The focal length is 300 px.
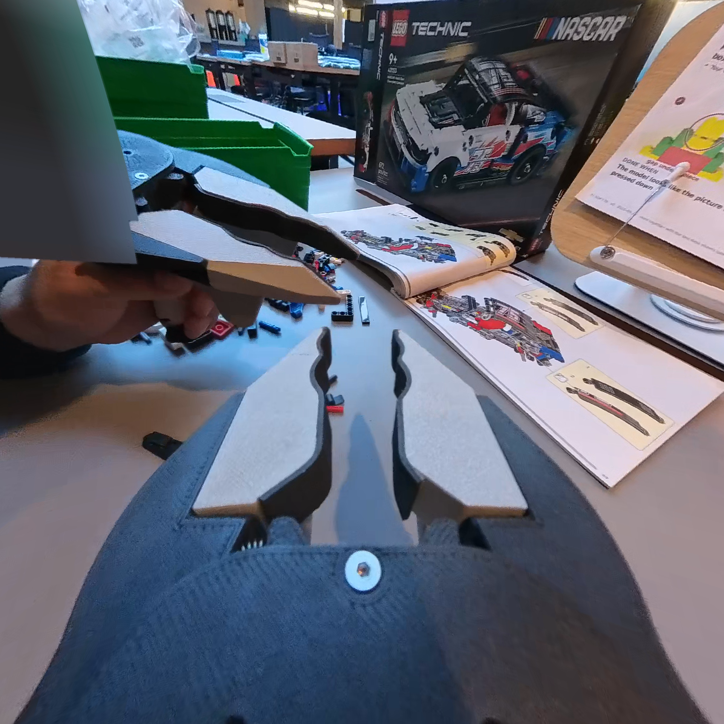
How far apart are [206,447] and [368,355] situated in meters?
0.21

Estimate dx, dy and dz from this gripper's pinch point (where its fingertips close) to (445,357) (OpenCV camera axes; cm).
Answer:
(8.1, 1.0, 13.9)

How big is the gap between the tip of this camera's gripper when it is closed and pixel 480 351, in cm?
18.4

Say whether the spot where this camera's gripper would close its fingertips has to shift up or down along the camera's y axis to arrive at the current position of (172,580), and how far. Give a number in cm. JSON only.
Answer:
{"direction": "down", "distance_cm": 5.1}

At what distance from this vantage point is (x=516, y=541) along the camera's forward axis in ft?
0.19

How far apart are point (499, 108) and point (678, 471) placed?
0.47 metres

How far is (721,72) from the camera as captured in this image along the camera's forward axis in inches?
10.53

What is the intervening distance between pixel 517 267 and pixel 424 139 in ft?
0.95

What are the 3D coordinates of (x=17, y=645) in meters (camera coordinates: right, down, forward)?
(-0.153, 0.126, 0.135)

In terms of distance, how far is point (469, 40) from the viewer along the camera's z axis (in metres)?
0.42

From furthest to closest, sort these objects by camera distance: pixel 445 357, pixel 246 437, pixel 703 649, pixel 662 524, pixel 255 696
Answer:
1. pixel 445 357
2. pixel 662 524
3. pixel 703 649
4. pixel 246 437
5. pixel 255 696

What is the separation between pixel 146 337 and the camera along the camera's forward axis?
0.902 feet

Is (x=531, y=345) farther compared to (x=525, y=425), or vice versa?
(x=531, y=345)

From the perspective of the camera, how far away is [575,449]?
22.6cm

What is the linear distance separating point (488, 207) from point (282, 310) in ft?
1.22

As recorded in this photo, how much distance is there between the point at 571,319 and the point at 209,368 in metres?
0.38

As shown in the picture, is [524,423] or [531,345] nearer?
[524,423]

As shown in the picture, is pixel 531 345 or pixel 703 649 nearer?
pixel 703 649

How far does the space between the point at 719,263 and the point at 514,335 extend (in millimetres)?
173

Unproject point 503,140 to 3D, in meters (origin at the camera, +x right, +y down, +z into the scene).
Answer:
(0.198, -0.311, 0.426)

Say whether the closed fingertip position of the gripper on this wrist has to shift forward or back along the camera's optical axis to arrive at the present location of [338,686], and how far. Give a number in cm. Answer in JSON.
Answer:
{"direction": "back", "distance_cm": 11.4}

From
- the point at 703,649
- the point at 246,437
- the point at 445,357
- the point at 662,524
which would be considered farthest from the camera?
the point at 445,357

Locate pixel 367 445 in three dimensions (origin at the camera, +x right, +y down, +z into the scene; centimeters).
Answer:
(0.4, 6.0, 21.9)

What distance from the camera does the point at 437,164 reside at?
0.53 m

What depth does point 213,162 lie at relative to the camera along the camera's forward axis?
7.22 inches

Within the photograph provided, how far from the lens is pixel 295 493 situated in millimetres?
67

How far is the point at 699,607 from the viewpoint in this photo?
163mm
